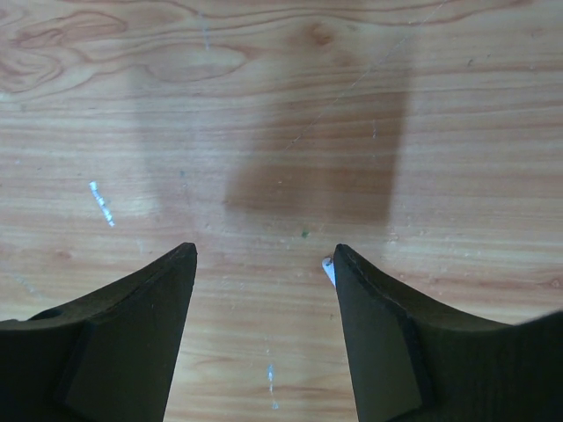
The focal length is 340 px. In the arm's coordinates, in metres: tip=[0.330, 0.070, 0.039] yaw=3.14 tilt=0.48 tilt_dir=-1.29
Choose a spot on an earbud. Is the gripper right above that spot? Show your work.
Earbud: at (327, 269)
Where the gripper would land: (273, 227)
Offset right in the image ≈ 0.028 m
Offset up in the image ≈ -0.023 m
Image right, in the arm's axes = (cos(yaw), sin(yaw)) = (cos(3.14), sin(3.14)) = (-1.000, 0.002)
Image up, in the arm's axes = (-sin(yaw), cos(yaw)) = (-0.002, -1.000)
Move = offset right × image right + offset up × image up = 0.028 × (-1.000, 0.002) + (-0.023) × (-0.002, -1.000) = (-0.028, 0.023) m
Target = tip + move = (0.330, 0.070) + (-0.028, 0.023) = (0.302, 0.093) m
Length of the move = √((-0.028)² + 0.023²) = 0.036 m
Lined up (within 0.02 m)? 0.036 ≥ 0.02, so no
